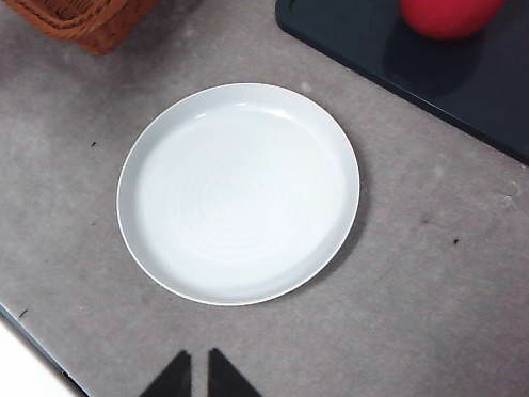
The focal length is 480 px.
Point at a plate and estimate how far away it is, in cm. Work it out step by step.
Position in the image: (239, 194)
Endpoints: (116, 194), (358, 194)
Size in pixels = 358 - 116 = 242 px
Physical size ≈ 18.5 cm
Depth = focal length * physical size / size in pixels = 480 * 18.5 / 242 = 36.7 cm
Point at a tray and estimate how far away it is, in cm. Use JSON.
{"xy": [466, 86], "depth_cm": 36.7}
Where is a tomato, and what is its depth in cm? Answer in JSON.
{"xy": [450, 14], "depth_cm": 34.2}
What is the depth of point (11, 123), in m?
0.454
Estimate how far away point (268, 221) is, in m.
0.368
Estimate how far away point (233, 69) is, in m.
0.422
